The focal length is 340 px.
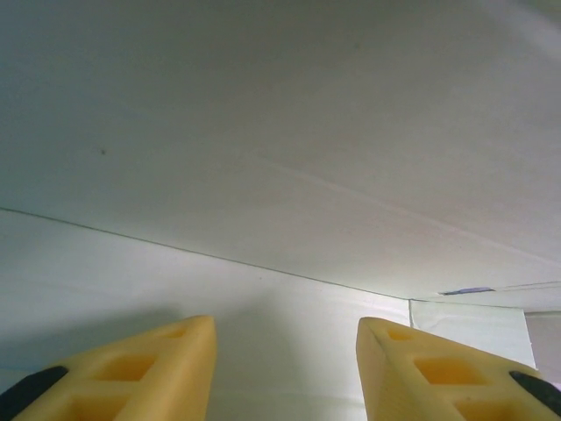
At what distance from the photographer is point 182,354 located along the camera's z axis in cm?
7.0

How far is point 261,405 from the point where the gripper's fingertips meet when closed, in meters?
0.021

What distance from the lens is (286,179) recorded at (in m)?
0.063

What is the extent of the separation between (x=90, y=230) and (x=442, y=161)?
0.090 m

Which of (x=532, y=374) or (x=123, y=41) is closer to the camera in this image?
(x=123, y=41)

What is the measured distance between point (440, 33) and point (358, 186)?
32 mm

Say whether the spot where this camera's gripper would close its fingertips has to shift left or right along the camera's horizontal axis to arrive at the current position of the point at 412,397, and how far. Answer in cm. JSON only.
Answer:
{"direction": "right", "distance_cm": 2.1}

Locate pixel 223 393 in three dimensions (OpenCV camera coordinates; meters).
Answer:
(-0.016, 0.050, 0.092)

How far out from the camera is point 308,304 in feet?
0.366

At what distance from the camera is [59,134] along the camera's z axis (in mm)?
57

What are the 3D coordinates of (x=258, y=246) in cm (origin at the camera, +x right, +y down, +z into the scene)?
(-0.6, 1.0, 9.4)

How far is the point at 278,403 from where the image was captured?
0.315ft

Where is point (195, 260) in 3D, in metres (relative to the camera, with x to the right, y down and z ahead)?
(-0.026, 0.015, 0.102)

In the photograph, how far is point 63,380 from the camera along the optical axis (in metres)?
0.061

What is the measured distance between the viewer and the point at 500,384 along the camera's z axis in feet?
0.192

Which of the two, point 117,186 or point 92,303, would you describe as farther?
point 92,303

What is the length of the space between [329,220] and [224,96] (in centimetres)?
4.0

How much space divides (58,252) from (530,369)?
0.372 ft

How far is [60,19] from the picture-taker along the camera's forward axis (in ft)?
0.129

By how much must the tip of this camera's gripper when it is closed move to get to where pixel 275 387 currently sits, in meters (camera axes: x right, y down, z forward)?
(-0.003, 0.016, 0.004)

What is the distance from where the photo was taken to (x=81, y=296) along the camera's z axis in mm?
91

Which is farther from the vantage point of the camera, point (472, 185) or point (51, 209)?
point (51, 209)

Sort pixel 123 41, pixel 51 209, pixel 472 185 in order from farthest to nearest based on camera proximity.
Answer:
pixel 51 209 → pixel 472 185 → pixel 123 41

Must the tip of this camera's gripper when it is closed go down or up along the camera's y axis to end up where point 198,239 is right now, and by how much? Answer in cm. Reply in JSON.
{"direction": "up", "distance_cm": 2.6}

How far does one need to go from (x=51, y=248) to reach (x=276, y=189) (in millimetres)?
68

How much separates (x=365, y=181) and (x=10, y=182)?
0.076 m

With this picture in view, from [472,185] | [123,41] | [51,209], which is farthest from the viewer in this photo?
[51,209]
